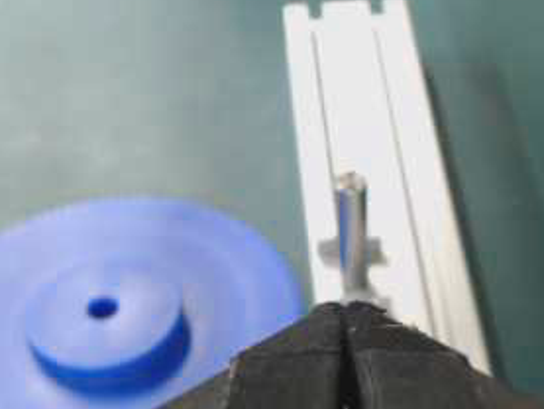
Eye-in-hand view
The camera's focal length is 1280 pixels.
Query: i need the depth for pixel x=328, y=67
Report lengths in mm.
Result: 599 millimeters
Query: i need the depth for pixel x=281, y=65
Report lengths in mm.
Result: 634 millimeters
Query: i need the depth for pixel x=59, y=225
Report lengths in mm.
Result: 535 millimeters
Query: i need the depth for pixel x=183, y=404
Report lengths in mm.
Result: 118 millimeters
